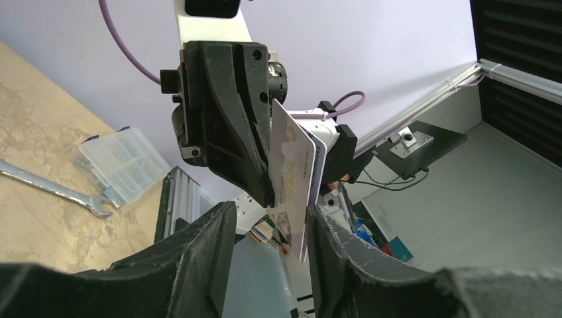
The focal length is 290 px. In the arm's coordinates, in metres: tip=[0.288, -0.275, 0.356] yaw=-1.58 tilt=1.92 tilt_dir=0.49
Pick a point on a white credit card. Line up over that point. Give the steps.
White credit card: pixel (291, 145)
Where the gripper would land: (270, 207)
Offset right in the image ≈ -0.016 m, ignoring height (the point only appears right of the landing spot because of the viewpoint)
Offset up in the image ≈ 0.014 m
Image right, in the arm's axes = (cos(yaw), sin(yaw)) = (cos(-1.58), sin(-1.58)) = (-0.009, -1.000)
Image up, in the arm's axes = (-sin(yaw), cos(yaw)) = (1.000, -0.009)
Move = offset right × image right + offset up × image up = -0.016 × (-0.009, -1.000) + 0.014 × (1.000, -0.009) = (0.014, 0.016) m
Target = tip + move = (0.288, -0.275) + (0.014, 0.016) = (0.302, -0.259) m
Distance to move = √(0.014² + 0.016²) = 0.021 m
Lined up already (within 0.02 m)? 0.021 ≥ 0.02, so no
